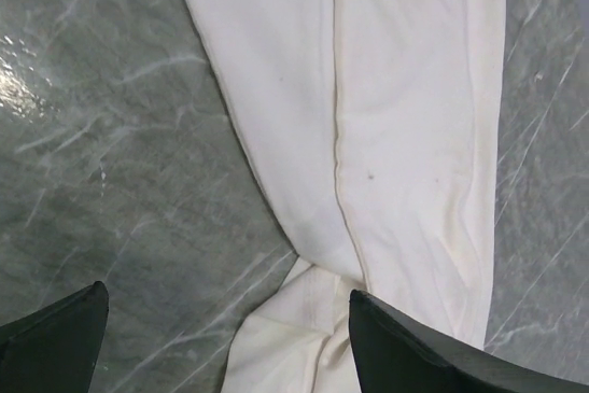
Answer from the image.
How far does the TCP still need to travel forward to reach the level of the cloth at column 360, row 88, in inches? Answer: 7.3in.
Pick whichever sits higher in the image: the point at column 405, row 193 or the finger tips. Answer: The point at column 405, row 193.
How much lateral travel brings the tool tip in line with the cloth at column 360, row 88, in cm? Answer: 8.3cm to the right.
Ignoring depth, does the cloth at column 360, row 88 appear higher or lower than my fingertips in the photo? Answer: Higher.
